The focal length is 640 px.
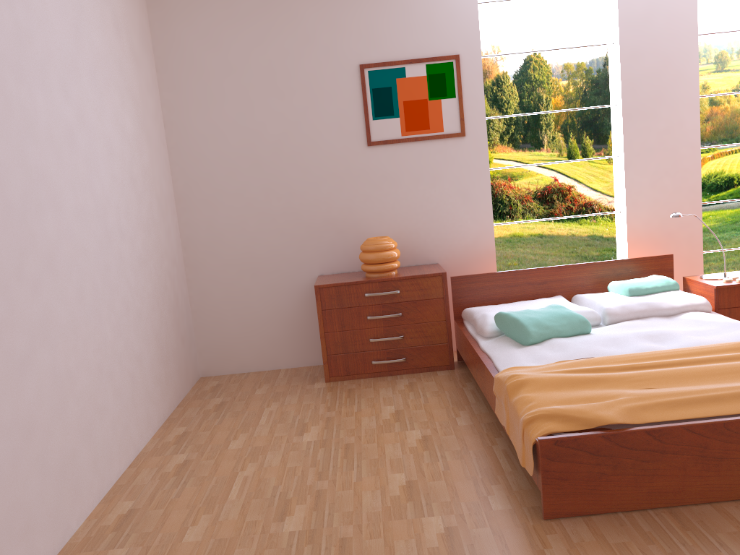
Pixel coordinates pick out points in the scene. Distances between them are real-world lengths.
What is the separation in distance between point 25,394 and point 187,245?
2149 millimetres

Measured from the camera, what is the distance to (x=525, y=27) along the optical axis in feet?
20.0

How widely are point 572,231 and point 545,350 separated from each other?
3539 millimetres

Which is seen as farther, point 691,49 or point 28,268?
point 691,49

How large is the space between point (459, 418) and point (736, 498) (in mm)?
1285

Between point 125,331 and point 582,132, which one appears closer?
point 125,331

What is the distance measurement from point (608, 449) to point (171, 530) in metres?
1.62

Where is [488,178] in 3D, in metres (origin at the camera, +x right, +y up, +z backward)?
(0.79, 0.65, -4.25)

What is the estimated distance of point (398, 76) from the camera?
4.13 metres

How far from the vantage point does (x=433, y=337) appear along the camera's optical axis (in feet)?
13.1

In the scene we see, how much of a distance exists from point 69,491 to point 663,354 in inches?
98.5

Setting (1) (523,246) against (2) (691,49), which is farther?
(1) (523,246)

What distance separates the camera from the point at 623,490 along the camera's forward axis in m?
2.21

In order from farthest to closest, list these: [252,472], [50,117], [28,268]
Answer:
[252,472] > [50,117] > [28,268]

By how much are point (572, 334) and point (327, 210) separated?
5.86 ft

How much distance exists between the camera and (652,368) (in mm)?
2663

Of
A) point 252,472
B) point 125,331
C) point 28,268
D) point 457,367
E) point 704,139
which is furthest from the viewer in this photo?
point 704,139

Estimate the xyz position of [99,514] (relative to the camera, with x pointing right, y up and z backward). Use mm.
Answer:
(-1095, -958, -2593)

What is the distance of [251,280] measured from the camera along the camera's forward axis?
432cm

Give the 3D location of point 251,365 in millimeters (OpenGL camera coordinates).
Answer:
(-813, -604, -4408)

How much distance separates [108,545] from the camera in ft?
7.69

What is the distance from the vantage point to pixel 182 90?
13.5 feet

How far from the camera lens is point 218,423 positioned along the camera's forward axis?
3491mm
